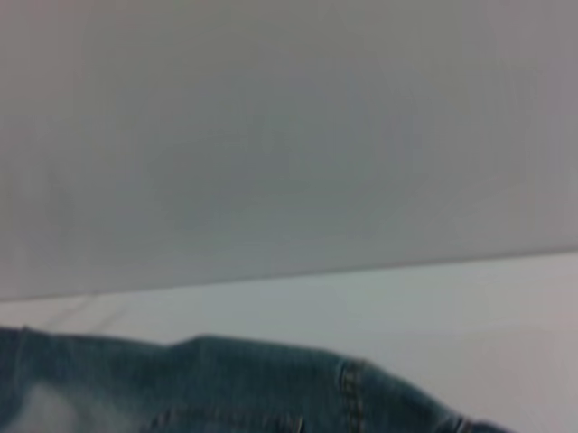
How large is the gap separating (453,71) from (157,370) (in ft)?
0.91

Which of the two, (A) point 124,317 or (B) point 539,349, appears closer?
(B) point 539,349

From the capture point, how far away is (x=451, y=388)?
299mm

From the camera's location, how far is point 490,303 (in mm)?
343

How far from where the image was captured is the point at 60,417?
0.40 m

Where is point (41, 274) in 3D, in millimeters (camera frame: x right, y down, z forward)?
(-260, 58, 567)

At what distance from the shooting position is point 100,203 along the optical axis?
47.2 cm

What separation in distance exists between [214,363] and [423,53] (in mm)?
237

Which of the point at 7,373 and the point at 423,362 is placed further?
the point at 7,373

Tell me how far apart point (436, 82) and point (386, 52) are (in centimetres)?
3.4

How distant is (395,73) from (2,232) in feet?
1.40

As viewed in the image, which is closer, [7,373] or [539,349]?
[539,349]

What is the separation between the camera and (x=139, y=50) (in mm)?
365

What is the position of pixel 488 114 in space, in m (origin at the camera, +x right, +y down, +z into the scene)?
(0.113, -0.061, 0.323)

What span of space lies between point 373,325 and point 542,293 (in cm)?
10.5

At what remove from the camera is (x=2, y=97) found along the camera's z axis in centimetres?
43.4

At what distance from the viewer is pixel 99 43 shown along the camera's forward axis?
0.37 metres

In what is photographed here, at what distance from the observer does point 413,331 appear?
34.6 cm

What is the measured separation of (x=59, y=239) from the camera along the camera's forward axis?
0.52 metres

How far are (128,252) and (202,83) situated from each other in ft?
0.66

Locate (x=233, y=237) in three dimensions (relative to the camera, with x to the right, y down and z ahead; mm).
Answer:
(-51, 16, 449)
